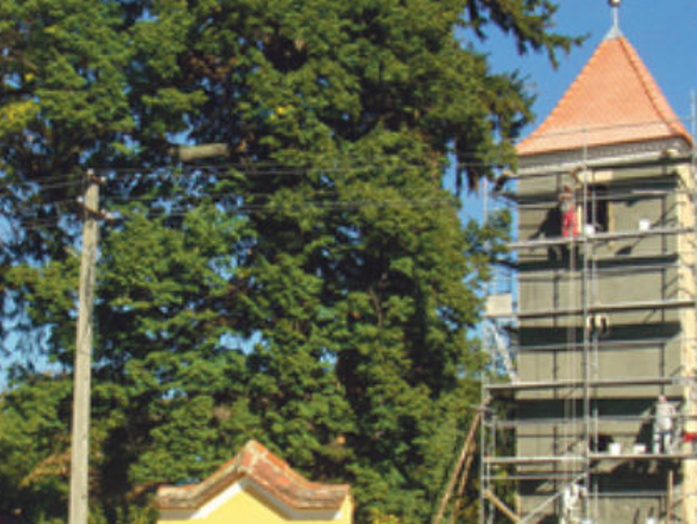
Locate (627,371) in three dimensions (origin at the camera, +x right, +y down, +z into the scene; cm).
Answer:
(684, 270, 3432)

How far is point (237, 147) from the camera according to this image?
102 ft

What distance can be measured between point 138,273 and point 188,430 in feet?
11.0

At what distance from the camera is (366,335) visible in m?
28.3

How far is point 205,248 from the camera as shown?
1117 inches

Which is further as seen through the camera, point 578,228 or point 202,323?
point 578,228

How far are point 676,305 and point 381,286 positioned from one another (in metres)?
8.15

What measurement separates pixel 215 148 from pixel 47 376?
6292 millimetres

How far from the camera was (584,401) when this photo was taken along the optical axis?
33.7m

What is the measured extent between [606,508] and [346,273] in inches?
356

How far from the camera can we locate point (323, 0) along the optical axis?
94.2ft

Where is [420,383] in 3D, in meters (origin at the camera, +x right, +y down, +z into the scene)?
(1.50, 2.56, 29.17)

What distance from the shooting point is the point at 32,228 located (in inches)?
1309

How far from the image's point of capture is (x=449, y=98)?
29.8 m

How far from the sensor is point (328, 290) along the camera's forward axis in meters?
29.4

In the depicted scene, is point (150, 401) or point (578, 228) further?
point (578, 228)

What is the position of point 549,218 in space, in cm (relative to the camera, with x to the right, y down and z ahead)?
(520, -110, 3639)

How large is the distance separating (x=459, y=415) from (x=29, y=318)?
10.1m

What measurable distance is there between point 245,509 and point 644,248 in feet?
54.7

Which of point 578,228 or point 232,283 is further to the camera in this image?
point 578,228

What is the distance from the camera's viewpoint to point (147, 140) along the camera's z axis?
3066 centimetres
